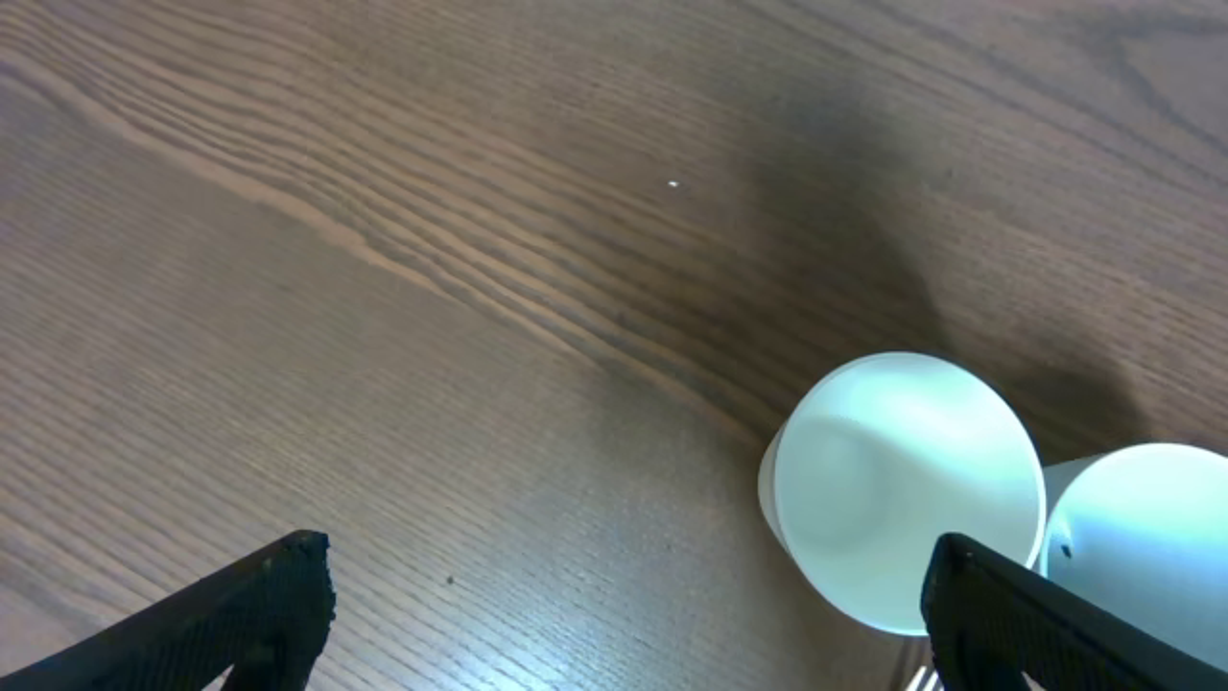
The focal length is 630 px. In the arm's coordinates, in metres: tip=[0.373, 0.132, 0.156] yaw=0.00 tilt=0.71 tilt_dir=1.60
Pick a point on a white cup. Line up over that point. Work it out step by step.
White cup: pixel (902, 463)
Spot straight below the gripper: (623, 528)
Offset right in the picture ≈ 0.110 m
Offset up in the picture ≈ 0.026 m
Picture right, in the arm's axes = (cos(yaw), sin(yaw)) = (cos(0.00), sin(0.00)) = (1.000, 0.000)
Picture up, in the arm's axes = (-sin(yaw), cos(yaw)) = (0.000, 1.000)
Move = offset right × picture right + offset up × picture up = 0.110 × (1.000, 0.000) + 0.026 × (0.000, 1.000) = (0.110, 0.026) m
Target = tip + move = (0.373, 0.132) + (0.110, 0.026) = (0.483, 0.158) m
Length of the move = √(0.110² + 0.026²) = 0.113 m
Lined up before the move (within 0.02 m)? 0.113 ≥ 0.02, so no
